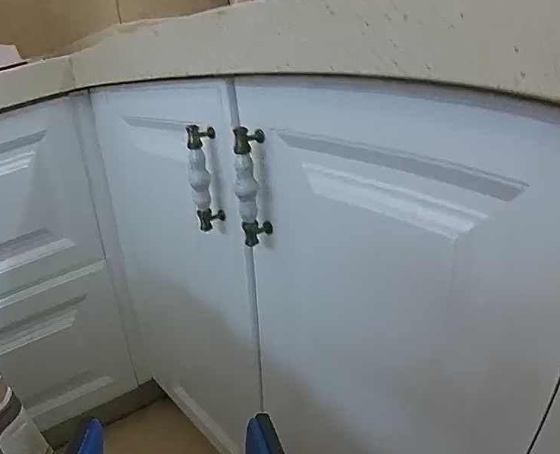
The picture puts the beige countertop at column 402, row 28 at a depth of 254 millimetres.
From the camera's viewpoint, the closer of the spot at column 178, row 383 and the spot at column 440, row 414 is the spot at column 440, row 414.
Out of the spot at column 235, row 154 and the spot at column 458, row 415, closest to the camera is the spot at column 458, row 415.
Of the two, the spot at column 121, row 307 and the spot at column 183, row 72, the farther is the spot at column 121, row 307.
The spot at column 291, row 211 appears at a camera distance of 436 millimetres.
